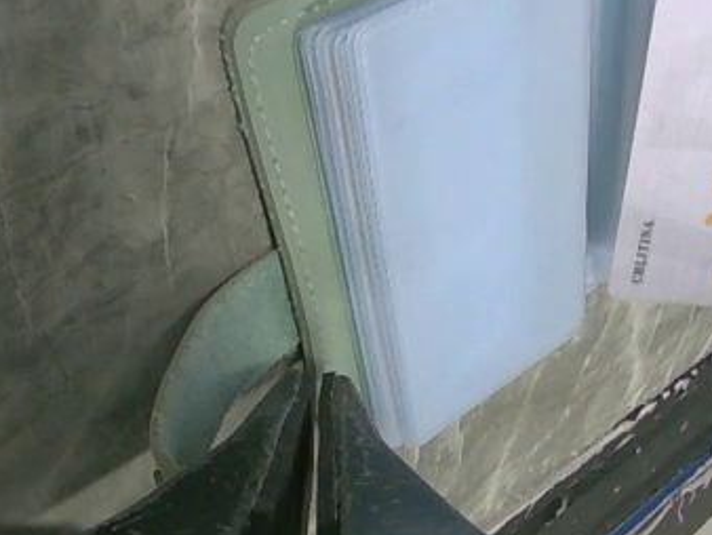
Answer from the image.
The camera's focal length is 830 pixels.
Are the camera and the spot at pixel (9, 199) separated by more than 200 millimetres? No
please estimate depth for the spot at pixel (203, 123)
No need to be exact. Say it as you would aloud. One hundred twenty-four millimetres
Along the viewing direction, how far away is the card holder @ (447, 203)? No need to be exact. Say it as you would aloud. One hundred fifty-two millimetres
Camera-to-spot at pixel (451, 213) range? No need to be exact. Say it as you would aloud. One hundred fifty-four millimetres
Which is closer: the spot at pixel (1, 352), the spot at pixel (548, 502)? The spot at pixel (1, 352)
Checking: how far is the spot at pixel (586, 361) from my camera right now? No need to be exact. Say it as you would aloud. Two hundred forty millimetres
